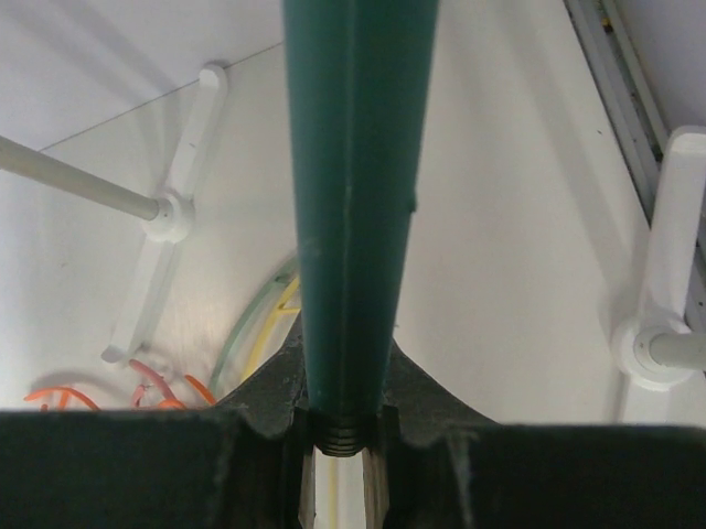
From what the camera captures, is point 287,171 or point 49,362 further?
point 49,362

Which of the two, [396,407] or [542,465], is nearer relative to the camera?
[542,465]

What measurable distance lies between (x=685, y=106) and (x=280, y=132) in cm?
39.1

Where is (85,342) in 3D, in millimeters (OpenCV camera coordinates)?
(-329, 96, 579)

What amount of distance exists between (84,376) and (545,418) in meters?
0.518

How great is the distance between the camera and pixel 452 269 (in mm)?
454

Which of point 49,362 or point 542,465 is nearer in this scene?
point 542,465

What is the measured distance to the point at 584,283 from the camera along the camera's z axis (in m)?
0.417

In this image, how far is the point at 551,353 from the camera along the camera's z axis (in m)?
0.416

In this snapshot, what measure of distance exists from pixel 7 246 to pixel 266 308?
419mm

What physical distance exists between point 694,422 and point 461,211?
0.839ft

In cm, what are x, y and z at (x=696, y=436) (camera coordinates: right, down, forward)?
(2.4, 1.2, 3.4)

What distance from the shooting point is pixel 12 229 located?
651mm

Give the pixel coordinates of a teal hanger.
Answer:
[352,165]

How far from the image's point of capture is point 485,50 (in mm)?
479

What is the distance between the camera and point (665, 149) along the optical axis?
432mm

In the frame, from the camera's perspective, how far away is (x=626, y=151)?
0.431 m

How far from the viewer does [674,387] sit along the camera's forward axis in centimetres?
37.5
